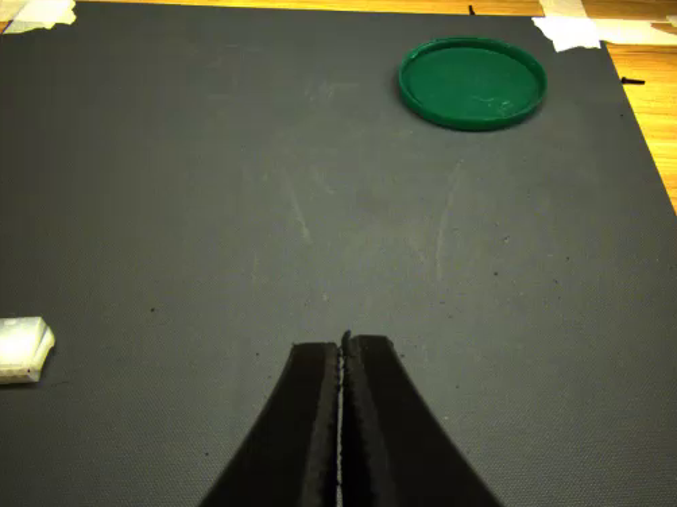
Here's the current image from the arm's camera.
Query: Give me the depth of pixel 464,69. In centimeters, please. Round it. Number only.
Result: 41
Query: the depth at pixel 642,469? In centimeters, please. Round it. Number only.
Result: 26
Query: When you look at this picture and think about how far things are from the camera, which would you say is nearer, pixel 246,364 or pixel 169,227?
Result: pixel 246,364
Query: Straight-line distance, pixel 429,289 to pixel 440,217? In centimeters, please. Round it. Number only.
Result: 4
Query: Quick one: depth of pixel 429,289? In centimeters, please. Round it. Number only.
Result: 32
